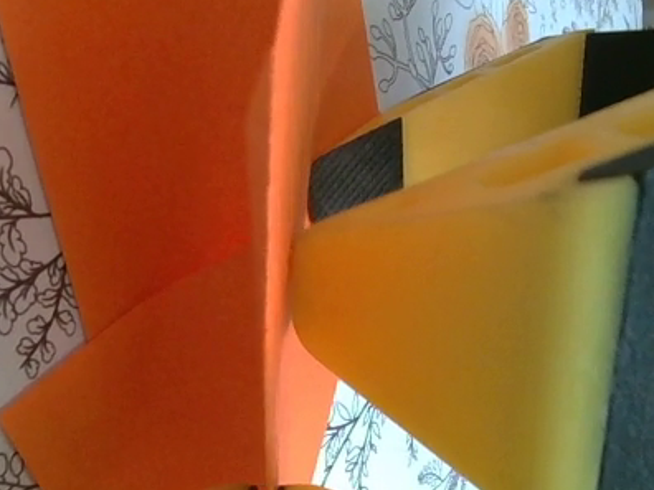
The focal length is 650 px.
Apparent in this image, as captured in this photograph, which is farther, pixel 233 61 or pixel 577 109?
pixel 577 109

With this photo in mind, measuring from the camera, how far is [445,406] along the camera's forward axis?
0.225 ft

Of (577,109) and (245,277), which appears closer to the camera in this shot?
(245,277)

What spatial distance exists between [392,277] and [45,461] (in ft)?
0.167

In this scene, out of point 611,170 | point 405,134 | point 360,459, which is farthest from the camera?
point 360,459

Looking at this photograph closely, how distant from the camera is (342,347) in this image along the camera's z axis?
0.078 metres

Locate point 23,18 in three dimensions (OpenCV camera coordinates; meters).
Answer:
(-0.037, -0.028, 0.077)

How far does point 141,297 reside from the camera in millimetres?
88

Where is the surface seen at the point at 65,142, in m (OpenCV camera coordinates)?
(-0.034, -0.013, 0.081)

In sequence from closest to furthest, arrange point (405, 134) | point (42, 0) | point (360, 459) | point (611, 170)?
point (611, 170) < point (42, 0) < point (405, 134) < point (360, 459)

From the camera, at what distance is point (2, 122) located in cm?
7.6

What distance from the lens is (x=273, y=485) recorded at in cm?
8.1

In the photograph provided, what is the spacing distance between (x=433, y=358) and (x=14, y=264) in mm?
52

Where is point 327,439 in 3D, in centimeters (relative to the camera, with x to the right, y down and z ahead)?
(0.0, 4.3, 14.0)

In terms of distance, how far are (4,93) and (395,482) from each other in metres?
0.135

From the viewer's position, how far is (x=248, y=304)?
0.093 meters

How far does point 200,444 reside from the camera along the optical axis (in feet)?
0.296

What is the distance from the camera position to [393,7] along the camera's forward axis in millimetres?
167

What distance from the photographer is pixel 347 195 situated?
0.133m

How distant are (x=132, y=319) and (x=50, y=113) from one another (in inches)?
1.17

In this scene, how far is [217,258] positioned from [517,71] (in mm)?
73

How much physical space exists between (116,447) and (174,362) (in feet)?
0.046
